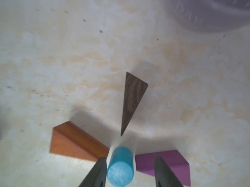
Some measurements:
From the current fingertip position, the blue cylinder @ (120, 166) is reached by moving 12 mm left, 18 mm down and 5 mm forward.
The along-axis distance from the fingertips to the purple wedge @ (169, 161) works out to 18 mm.
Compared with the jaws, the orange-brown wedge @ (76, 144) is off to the left.
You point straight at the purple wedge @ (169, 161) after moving 45 mm right and 29 mm down.
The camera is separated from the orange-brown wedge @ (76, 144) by 112 mm.
